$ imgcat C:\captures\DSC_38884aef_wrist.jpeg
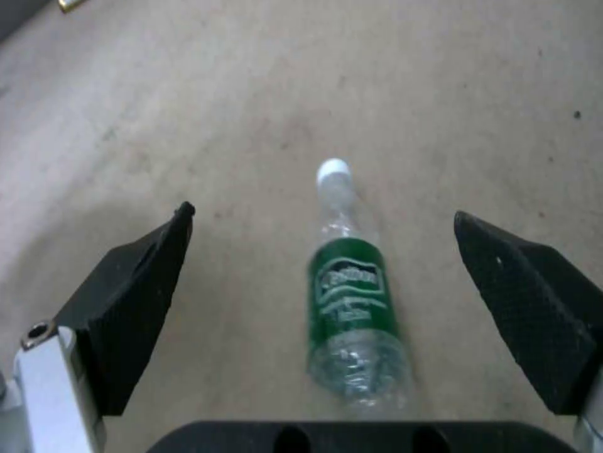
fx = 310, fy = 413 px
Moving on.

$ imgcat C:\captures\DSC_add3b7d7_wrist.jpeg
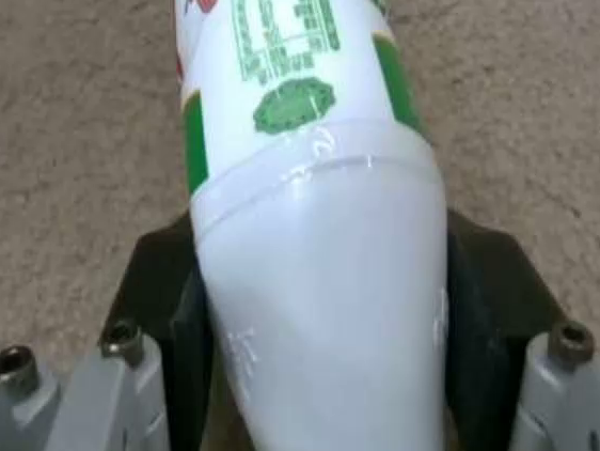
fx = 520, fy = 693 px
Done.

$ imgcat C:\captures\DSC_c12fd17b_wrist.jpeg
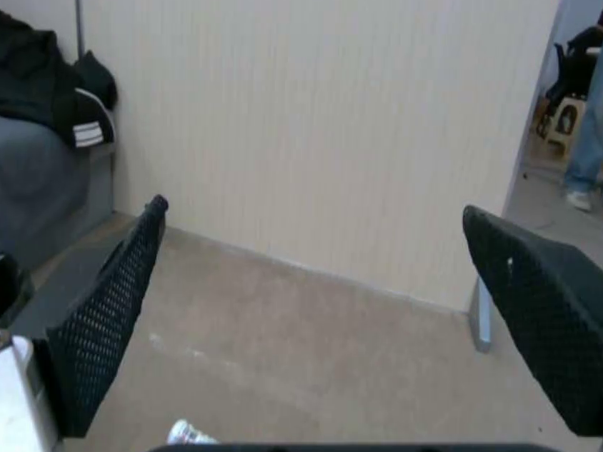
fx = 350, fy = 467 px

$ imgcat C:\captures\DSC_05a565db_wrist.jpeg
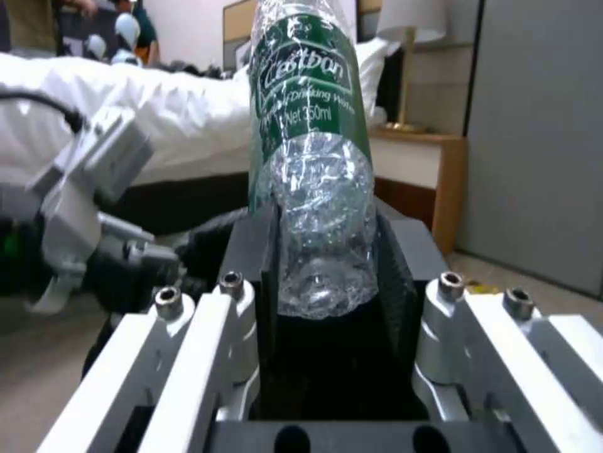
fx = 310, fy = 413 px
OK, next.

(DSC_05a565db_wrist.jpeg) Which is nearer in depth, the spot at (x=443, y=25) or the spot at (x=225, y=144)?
the spot at (x=225, y=144)
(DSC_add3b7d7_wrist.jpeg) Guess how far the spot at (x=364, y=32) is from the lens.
approximately 10.7 centimeters
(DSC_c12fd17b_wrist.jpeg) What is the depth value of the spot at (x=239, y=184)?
approximately 111.5 centimeters
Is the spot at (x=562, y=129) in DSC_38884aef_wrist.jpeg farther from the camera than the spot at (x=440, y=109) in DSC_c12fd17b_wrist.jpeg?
no
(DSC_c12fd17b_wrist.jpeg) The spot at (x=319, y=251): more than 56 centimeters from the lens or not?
yes
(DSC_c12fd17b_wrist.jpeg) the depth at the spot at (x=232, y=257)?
approximately 112.9 centimeters
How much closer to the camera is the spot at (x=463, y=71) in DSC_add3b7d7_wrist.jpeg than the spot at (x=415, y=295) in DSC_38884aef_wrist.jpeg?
5.0 centimeters
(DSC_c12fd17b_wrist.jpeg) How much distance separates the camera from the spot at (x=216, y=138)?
approximately 108.7 centimeters
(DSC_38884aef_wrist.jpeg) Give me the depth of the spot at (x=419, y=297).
approximately 21.8 centimeters
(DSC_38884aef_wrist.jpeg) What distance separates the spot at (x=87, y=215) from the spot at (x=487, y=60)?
approximately 47.2 centimeters
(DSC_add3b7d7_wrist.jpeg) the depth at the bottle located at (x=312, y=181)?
approximately 9.1 centimeters
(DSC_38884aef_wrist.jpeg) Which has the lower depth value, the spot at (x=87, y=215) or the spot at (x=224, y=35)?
the spot at (x=87, y=215)
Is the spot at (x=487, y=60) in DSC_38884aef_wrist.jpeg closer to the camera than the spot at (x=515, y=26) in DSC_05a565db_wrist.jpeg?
yes
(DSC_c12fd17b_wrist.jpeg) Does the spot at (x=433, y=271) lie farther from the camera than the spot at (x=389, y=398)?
yes
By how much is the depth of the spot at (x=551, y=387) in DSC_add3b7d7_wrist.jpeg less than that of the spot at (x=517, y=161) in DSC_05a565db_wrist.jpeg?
121.6 centimeters
